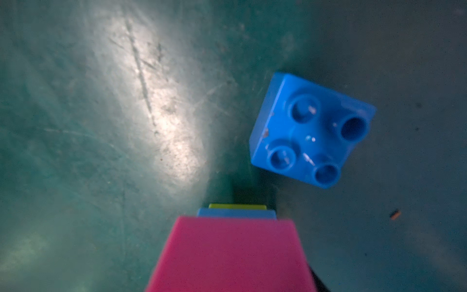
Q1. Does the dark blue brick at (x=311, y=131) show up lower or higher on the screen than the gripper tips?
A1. higher

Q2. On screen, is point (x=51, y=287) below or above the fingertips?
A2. below

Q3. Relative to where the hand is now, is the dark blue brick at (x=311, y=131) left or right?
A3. right

